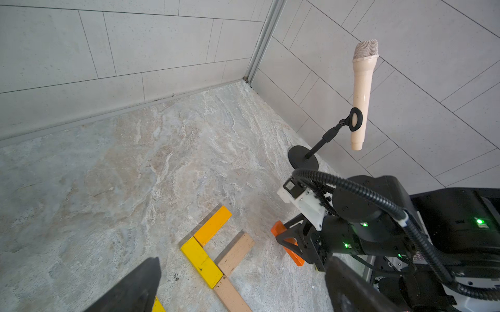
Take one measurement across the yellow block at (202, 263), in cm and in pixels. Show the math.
Physical span ≈ 8.9 cm
Endpoints: (186, 242), (217, 282)
Span in the image = sqrt((217 - 186)^2 + (282 - 242)^2) = 51 px
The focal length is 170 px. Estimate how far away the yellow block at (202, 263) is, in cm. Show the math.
Depth = focal length * physical span / span in the image = 170 * 8.9 / 51 = 29.7 cm
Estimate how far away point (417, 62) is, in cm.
44.6
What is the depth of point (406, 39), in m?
0.443
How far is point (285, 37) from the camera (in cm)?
63.0
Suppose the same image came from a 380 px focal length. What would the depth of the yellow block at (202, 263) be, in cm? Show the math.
Depth = focal length * physical span / span in the image = 380 * 8.9 / 51 = 66.3 cm
